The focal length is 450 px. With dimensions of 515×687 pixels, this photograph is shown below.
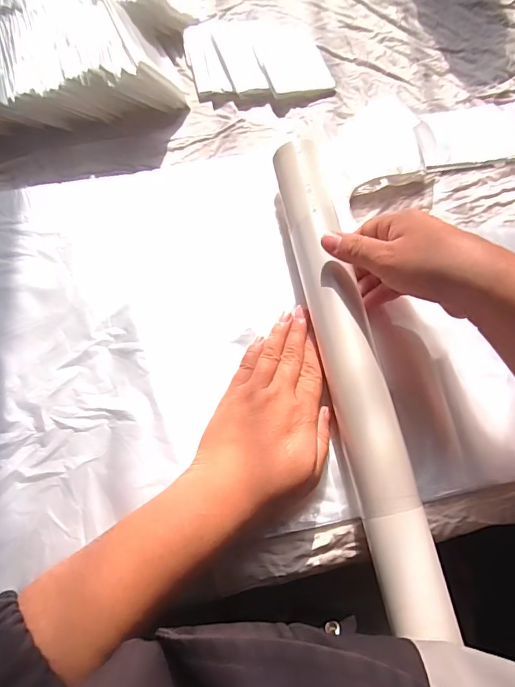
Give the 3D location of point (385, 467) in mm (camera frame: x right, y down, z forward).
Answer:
(82, 79, 287)

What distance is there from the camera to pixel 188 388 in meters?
0.33

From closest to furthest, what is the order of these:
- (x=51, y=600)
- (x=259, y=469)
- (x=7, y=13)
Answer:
(x=51, y=600), (x=259, y=469), (x=7, y=13)

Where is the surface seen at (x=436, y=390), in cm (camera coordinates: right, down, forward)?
(13.5, 3.5, 33.9)

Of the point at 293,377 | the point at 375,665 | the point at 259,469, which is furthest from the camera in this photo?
the point at 293,377

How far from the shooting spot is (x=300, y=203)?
35.1 cm

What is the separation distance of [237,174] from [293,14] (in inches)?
8.39

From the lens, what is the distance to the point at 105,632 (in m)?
0.22

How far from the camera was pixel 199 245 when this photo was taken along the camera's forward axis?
15.10 inches

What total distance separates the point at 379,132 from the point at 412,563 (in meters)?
0.34

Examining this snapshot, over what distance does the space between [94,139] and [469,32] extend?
1.305 feet

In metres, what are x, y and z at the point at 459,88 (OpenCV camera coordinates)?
(0.198, -0.249, 0.440)

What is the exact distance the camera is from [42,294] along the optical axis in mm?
354

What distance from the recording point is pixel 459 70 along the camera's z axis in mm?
450

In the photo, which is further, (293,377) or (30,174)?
(30,174)

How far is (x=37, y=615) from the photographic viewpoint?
0.706ft

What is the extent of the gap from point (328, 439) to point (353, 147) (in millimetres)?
248

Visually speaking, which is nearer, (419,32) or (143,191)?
(143,191)

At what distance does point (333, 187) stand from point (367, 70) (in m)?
0.16

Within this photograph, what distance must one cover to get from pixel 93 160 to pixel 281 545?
35.3 cm

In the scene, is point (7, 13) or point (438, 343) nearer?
point (438, 343)

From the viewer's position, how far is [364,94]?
0.43 metres

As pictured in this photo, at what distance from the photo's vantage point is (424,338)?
352 millimetres
